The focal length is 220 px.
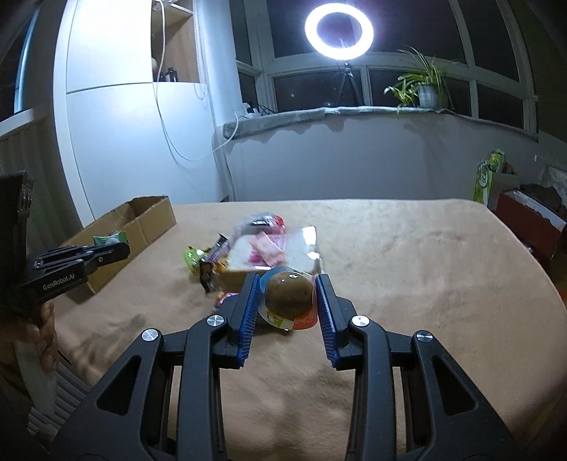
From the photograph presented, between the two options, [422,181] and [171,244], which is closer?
[171,244]

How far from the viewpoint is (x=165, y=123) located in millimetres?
572

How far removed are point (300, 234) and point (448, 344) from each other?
20.4 centimetres

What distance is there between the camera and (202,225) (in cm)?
40.8

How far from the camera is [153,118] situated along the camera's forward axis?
0.520 meters

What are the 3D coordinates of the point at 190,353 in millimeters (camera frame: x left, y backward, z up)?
(30, -56, -41)

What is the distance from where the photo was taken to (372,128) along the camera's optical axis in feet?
2.262

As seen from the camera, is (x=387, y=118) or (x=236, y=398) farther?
(x=387, y=118)

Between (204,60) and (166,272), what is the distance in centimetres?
89.2

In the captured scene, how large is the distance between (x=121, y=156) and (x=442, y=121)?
41.22 inches

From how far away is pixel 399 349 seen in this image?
0.060m

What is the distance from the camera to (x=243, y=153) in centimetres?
86.2

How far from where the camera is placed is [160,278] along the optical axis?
0.880 ft

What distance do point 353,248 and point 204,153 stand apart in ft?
2.383

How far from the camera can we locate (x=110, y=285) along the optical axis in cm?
25.6

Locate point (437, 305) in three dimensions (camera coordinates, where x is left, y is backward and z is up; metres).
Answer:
(-0.152, -0.166, -0.080)

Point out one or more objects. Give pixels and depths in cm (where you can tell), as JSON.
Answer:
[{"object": "clear pack", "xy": [289, 296]}, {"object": "green packet", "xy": [109, 239], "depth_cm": 17.1}, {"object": "cardboard box", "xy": [149, 216], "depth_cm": 35.8}, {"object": "red box", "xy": [524, 220]}]

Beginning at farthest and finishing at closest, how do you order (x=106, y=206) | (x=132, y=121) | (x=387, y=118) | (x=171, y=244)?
(x=387, y=118), (x=132, y=121), (x=106, y=206), (x=171, y=244)
